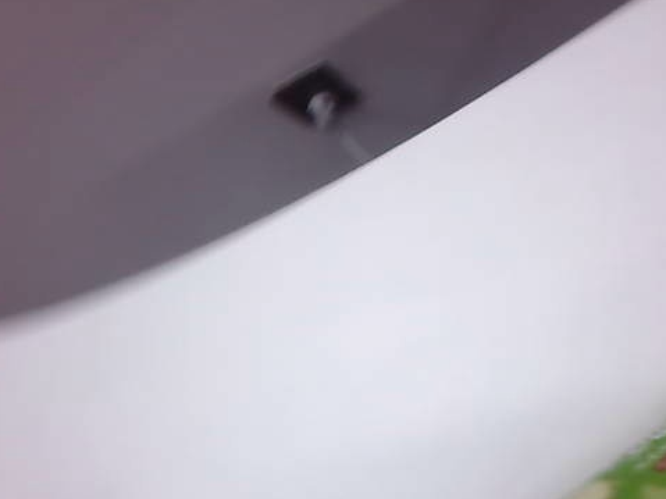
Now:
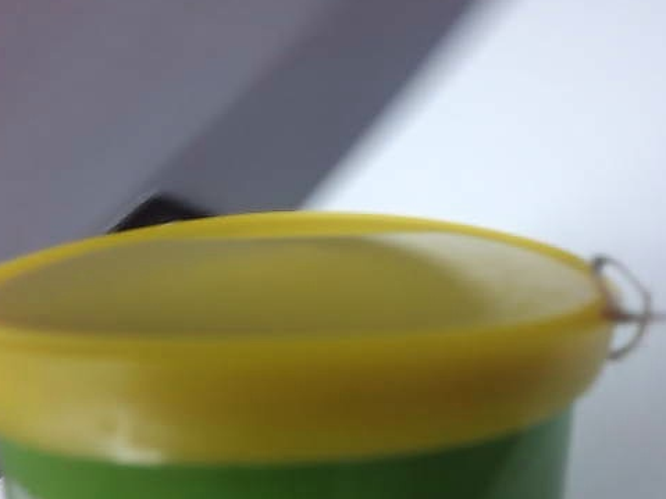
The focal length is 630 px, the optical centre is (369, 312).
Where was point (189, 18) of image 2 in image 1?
out of view
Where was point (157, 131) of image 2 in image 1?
[336, 15]
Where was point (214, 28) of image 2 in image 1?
out of view
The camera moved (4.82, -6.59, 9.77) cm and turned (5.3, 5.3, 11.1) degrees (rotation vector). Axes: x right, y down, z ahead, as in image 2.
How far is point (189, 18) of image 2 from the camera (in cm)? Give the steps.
Same point in image 1: out of view, so can't triangulate
Depth ≈ 52.1 cm
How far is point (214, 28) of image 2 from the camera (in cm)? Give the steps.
Same point in image 1: out of view, so can't triangulate
Depth ≈ 53.7 cm
